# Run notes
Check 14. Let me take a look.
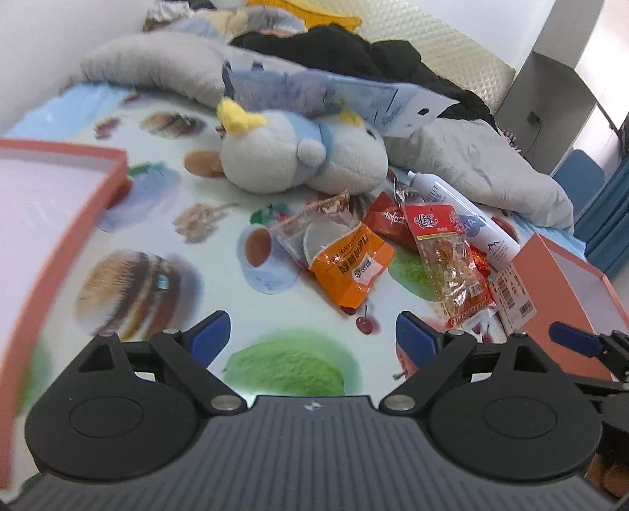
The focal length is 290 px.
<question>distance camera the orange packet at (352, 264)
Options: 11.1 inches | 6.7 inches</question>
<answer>11.1 inches</answer>
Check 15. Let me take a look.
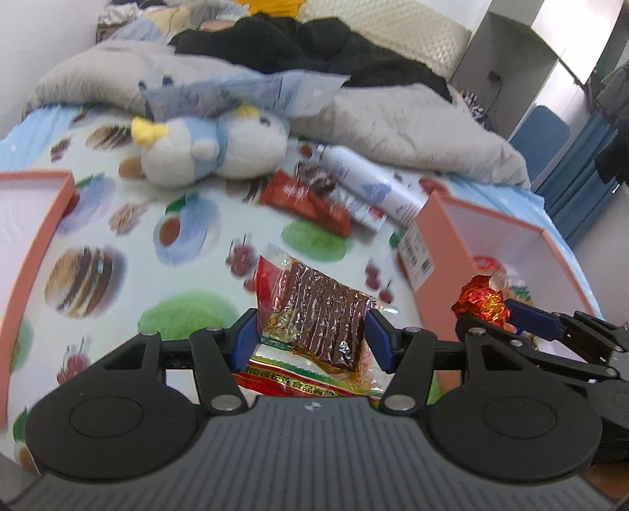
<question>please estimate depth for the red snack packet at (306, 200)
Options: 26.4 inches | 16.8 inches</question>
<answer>16.8 inches</answer>
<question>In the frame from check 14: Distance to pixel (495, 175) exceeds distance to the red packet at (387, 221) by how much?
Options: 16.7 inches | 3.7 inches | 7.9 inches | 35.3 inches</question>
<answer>7.9 inches</answer>
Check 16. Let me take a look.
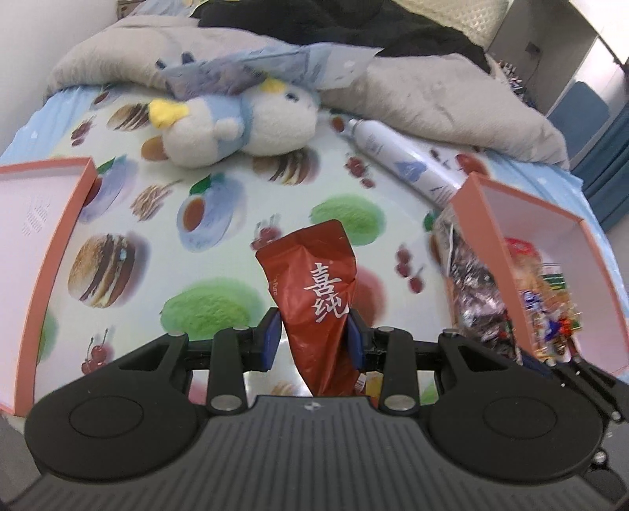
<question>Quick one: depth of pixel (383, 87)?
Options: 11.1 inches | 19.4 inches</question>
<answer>19.4 inches</answer>
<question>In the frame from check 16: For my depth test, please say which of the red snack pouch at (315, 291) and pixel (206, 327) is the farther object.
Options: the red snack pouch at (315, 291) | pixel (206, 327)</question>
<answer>pixel (206, 327)</answer>
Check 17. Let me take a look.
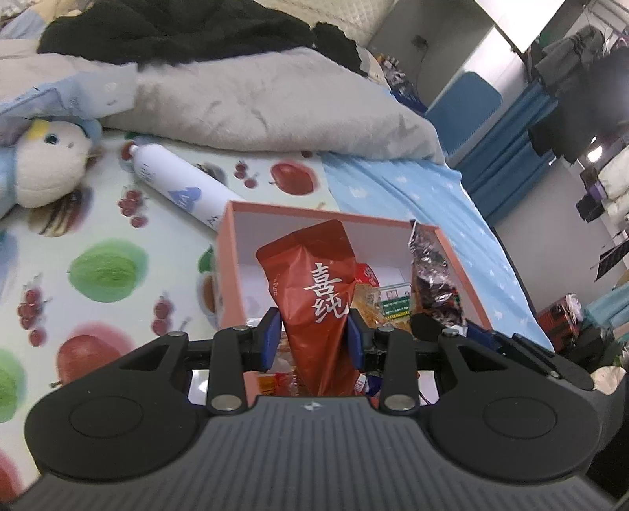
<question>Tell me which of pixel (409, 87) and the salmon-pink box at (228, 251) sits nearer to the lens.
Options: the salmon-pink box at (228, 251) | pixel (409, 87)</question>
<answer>the salmon-pink box at (228, 251)</answer>
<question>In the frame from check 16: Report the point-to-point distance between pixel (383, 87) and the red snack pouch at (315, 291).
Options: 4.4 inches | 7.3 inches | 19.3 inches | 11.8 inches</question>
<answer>19.3 inches</answer>
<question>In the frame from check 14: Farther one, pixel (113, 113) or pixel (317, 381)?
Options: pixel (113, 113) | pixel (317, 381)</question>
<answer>pixel (113, 113)</answer>
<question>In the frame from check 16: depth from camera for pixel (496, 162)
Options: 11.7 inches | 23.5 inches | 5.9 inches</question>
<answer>23.5 inches</answer>
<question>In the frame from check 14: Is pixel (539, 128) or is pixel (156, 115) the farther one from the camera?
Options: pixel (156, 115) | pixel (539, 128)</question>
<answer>pixel (539, 128)</answer>
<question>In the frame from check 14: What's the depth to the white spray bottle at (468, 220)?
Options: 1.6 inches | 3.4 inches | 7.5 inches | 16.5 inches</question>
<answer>16.5 inches</answer>
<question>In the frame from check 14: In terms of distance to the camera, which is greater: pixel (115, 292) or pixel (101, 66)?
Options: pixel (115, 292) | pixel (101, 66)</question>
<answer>pixel (101, 66)</answer>
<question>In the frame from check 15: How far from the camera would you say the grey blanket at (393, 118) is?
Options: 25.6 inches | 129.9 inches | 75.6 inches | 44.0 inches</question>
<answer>25.6 inches</answer>
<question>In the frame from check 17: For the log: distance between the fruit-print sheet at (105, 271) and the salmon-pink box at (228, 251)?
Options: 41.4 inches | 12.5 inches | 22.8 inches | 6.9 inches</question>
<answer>6.9 inches</answer>
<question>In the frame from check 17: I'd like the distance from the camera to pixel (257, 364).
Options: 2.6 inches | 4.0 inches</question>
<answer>4.0 inches</answer>
